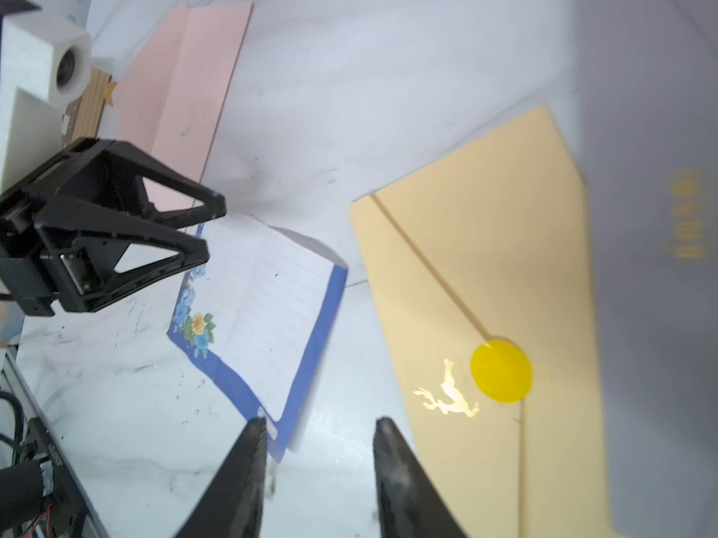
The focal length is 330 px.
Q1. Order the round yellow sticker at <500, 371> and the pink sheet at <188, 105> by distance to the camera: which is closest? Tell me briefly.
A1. The round yellow sticker is closest.

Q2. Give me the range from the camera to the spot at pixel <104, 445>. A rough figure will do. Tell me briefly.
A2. I'd say 34 centimetres.

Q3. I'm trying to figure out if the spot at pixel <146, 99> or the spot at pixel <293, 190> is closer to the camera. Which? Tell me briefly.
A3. The spot at pixel <293, 190>, it seems.

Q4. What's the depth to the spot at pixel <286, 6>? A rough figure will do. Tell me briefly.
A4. Estimated at 25 centimetres.

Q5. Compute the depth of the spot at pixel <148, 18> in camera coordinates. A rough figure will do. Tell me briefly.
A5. It's 37 centimetres away.

